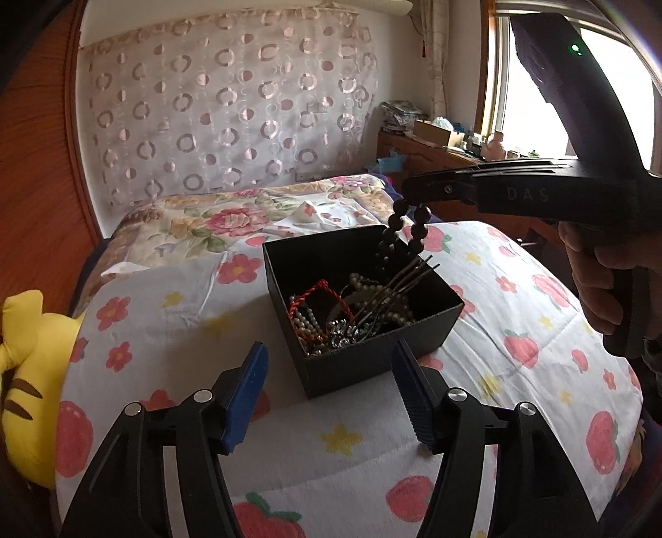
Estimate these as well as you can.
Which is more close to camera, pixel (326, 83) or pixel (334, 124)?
pixel (326, 83)

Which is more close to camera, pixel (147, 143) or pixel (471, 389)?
pixel (471, 389)

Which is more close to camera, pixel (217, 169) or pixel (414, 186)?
pixel (414, 186)

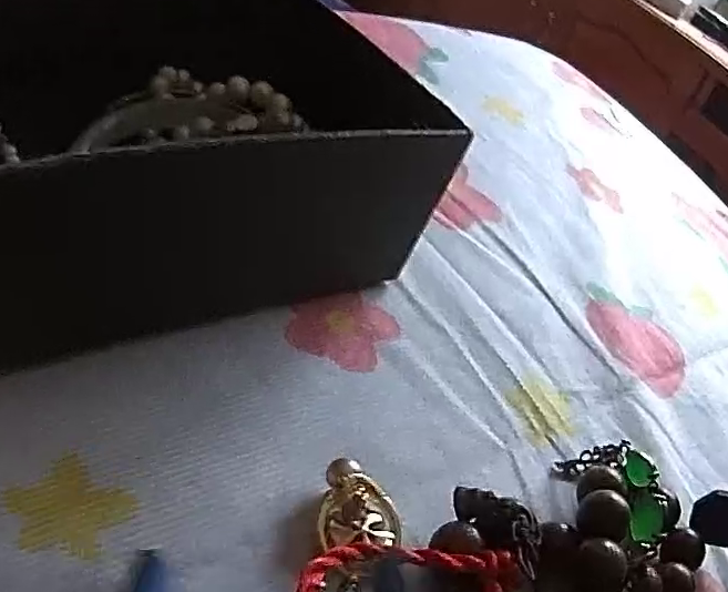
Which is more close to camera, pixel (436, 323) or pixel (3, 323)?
pixel (3, 323)

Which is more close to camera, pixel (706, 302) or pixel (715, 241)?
pixel (706, 302)

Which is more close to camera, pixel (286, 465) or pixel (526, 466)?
pixel (286, 465)

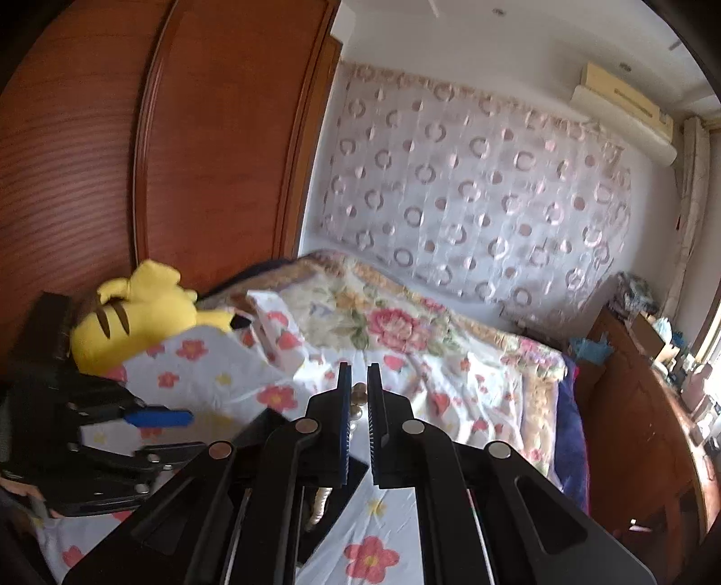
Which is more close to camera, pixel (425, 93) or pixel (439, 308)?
pixel (439, 308)

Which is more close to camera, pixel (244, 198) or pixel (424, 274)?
pixel (244, 198)

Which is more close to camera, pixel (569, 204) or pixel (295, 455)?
pixel (295, 455)

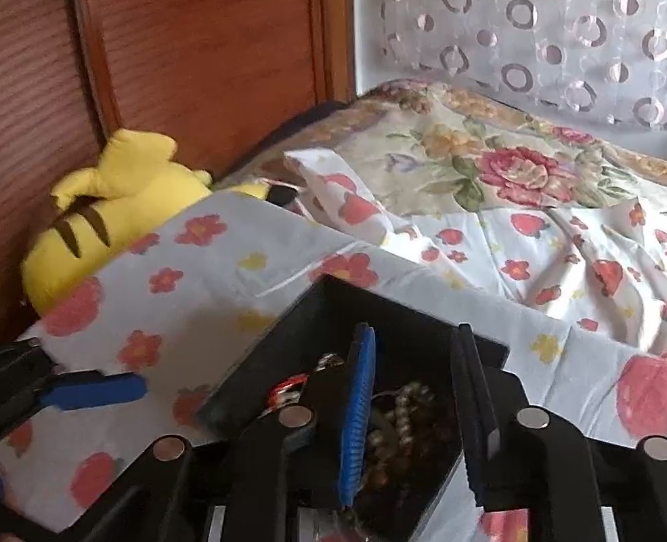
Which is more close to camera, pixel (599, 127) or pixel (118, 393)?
pixel (118, 393)

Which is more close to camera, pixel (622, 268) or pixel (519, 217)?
pixel (622, 268)

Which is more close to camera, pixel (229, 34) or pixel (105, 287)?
pixel (105, 287)

